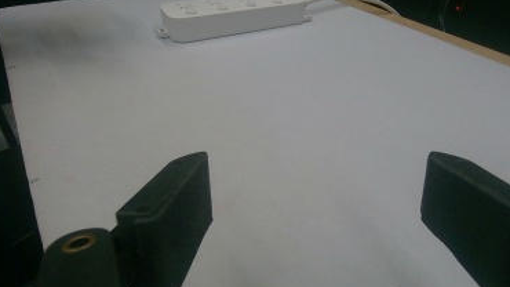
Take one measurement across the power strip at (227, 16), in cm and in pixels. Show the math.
Actual size ≈ 20.2 cm
Opposite edges: (163, 23), (304, 8)
Size in the image = sqrt((304 - 163)^2 + (23 - 8)^2) = 142 px
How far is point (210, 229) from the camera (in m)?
0.186
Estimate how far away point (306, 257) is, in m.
0.175
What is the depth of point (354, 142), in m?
0.256
